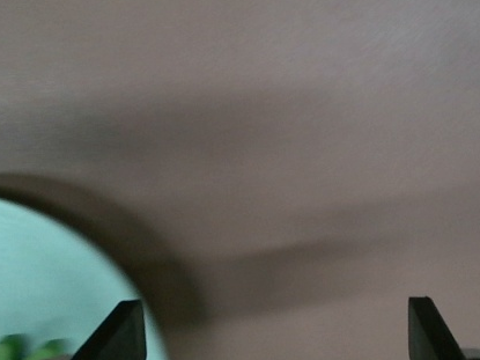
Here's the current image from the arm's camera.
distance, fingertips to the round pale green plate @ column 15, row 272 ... 0.144 m
